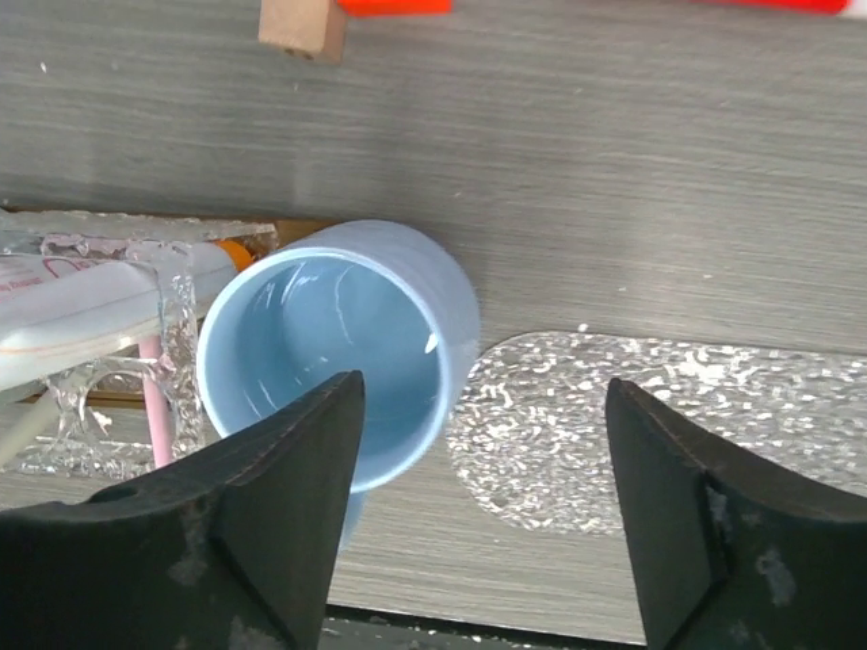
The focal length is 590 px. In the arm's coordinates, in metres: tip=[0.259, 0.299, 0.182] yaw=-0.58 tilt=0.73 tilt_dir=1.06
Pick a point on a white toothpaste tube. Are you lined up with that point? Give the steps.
White toothpaste tube: at (37, 317)
Spot straight below the gripper: (504, 310)
Offset right in the image ≈ -0.122 m
Offset up in the image ≈ 0.016 m
Image right, in the arm's axes = (cos(yaw), sin(yaw)) = (cos(-0.58), sin(-0.58)) = (0.836, -0.548)
Image up, in the arm's axes = (-sin(yaw), cos(yaw)) = (0.548, 0.836)
Move = offset right × image right + offset up × image up = -0.122 × (0.836, -0.548) + 0.016 × (0.548, 0.836) = (-0.093, 0.080) m
Goal = tip + move = (0.259, 0.299) + (-0.093, 0.080) = (0.166, 0.379) m
Distance to move = √((-0.093)² + 0.080²) = 0.123 m
Lined up (within 0.02 m)? 0.123 ≥ 0.02, so no
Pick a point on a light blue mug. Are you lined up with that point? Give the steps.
Light blue mug: at (335, 345)
Spot straight below the gripper: (504, 310)
Offset right in the image ≈ -0.084 m
Offset up in the image ≈ -0.016 m
Image right, in the arm's axes = (cos(yaw), sin(yaw)) = (cos(-0.58), sin(-0.58)) = (0.836, -0.548)
Image up, in the arm's axes = (-sin(yaw), cos(yaw)) = (0.548, 0.836)
Move = offset right × image right + offset up × image up = -0.084 × (0.836, -0.548) + (-0.016) × (0.548, 0.836) = (-0.079, 0.033) m
Goal = tip + move = (0.259, 0.299) + (-0.079, 0.033) = (0.180, 0.332) m
Distance to move = √((-0.079)² + 0.033²) = 0.086 m
Lined up (within 0.02 m)? 0.086 ≥ 0.02, so no
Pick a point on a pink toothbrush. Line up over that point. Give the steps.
Pink toothbrush: at (156, 393)
Spot straight below the gripper: (504, 310)
Offset right in the image ≈ -0.126 m
Offset up in the image ≈ -0.020 m
Image right, in the arm's axes = (cos(yaw), sin(yaw)) = (cos(-0.58), sin(-0.58)) = (0.836, -0.548)
Image up, in the arm's axes = (-sin(yaw), cos(yaw)) = (0.548, 0.836)
Move = offset right × image right + offset up × image up = -0.126 × (0.836, -0.548) + (-0.020) × (0.548, 0.836) = (-0.116, 0.052) m
Goal = tip + move = (0.259, 0.299) + (-0.116, 0.052) = (0.143, 0.351) m
Distance to move = √((-0.116)² + 0.052²) = 0.127 m
Lined up already (within 0.02 m)? 0.127 ≥ 0.02, so no
